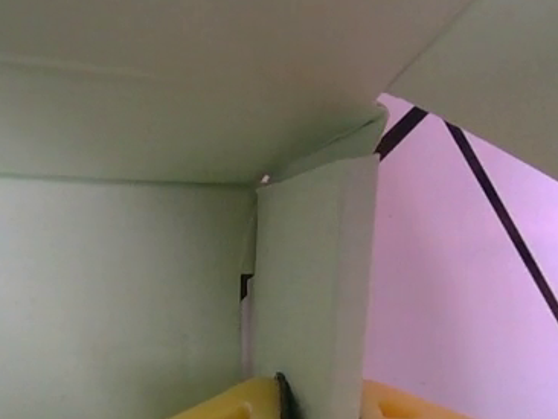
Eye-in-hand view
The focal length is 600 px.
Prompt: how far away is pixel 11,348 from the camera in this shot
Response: around 92 mm

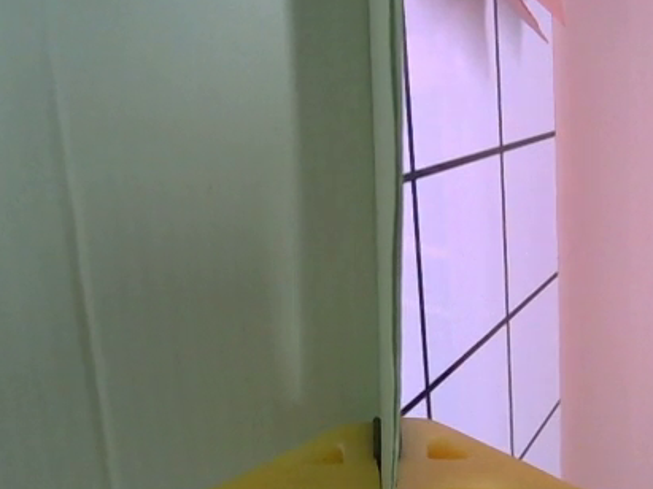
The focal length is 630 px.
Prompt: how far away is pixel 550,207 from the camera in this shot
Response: around 417 mm

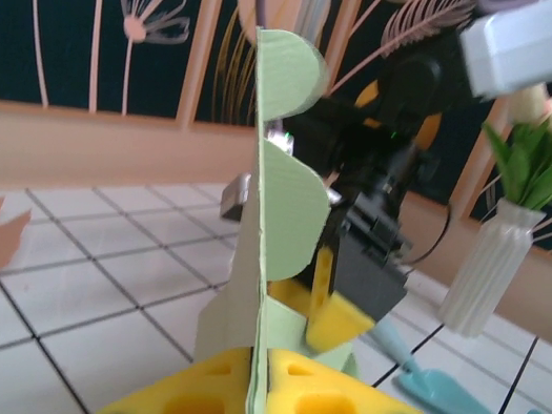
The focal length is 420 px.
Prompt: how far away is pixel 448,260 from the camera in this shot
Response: around 764 mm

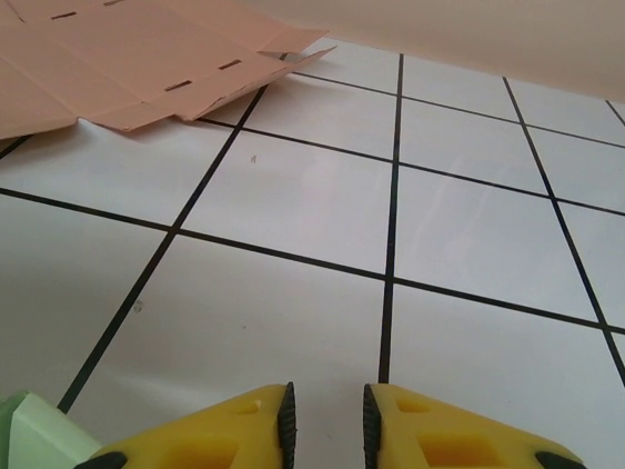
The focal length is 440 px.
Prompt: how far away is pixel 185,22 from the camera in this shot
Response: around 362 mm

